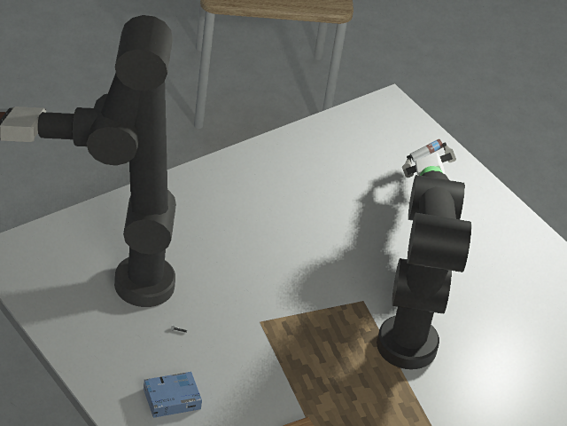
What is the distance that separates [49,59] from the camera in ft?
17.01

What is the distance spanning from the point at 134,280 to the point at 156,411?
30.6 cm

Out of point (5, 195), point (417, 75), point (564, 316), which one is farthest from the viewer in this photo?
point (417, 75)

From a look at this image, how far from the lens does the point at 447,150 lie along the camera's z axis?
3421 mm

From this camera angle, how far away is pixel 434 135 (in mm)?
3690

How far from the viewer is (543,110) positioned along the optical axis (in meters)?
5.28

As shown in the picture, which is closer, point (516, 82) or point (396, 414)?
point (396, 414)

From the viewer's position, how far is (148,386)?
3035mm

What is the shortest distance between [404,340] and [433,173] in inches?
14.21

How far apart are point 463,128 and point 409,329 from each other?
6.965ft

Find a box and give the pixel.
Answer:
[172, 394]

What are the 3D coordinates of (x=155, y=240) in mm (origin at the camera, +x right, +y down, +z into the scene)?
(-238, 52, 3100)

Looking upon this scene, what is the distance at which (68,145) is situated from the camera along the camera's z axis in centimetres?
490.6

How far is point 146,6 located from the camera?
214.20 inches

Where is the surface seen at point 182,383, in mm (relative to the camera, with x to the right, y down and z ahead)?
(-184, 312, 3049)

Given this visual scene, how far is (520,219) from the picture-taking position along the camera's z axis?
352.1 centimetres

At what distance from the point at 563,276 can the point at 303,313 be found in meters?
0.56

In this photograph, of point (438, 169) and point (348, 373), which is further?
point (438, 169)
